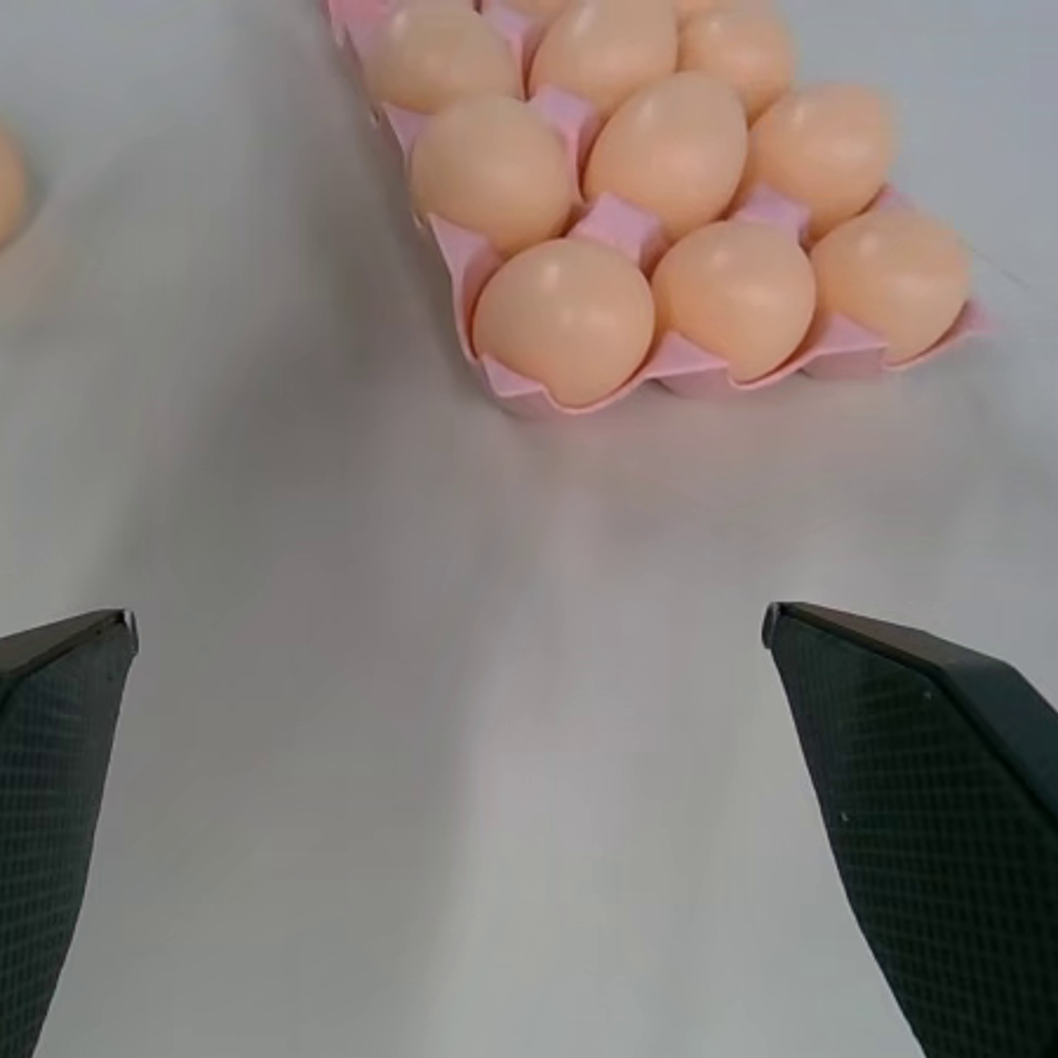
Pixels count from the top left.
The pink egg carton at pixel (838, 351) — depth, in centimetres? 22.5
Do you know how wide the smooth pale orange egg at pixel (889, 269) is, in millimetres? 37
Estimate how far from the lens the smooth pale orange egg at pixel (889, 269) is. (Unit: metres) 0.224
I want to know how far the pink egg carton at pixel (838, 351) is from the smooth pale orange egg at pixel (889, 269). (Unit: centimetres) 2.3
